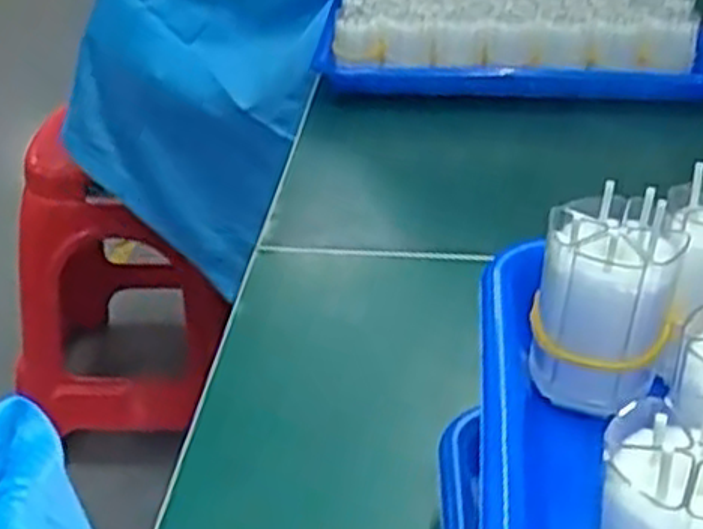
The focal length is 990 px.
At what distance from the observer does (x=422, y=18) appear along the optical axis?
793 mm

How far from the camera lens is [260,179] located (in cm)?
109.0

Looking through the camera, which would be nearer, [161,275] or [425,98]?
[425,98]

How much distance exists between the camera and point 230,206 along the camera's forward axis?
111.9 cm

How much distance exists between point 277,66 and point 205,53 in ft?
0.277

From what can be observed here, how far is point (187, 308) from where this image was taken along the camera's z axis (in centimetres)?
176.0

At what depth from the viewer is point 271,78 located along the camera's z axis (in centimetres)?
111.3

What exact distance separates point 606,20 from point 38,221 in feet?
3.000

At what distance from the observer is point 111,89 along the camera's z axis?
1.170m

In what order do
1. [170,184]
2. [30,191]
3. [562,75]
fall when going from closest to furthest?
[562,75] → [170,184] → [30,191]

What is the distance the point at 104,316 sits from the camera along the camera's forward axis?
5.996ft

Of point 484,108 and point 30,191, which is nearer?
point 484,108

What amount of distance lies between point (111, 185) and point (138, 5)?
253 millimetres

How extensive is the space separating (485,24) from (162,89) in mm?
451

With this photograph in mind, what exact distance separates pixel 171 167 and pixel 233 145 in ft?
0.340

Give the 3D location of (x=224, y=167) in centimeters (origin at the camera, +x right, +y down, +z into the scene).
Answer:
(-14.3, -10.9, 110.3)

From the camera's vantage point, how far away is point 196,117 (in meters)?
1.096

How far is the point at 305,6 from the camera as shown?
105.1cm

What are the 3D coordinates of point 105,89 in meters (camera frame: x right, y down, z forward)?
(-0.298, -0.212, 1.174)

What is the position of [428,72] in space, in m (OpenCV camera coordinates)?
(0.061, -0.150, 0.772)

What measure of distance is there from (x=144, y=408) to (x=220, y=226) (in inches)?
17.59

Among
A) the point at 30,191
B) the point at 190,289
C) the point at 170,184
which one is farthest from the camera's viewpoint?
the point at 190,289

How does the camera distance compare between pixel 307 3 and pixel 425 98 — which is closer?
pixel 425 98
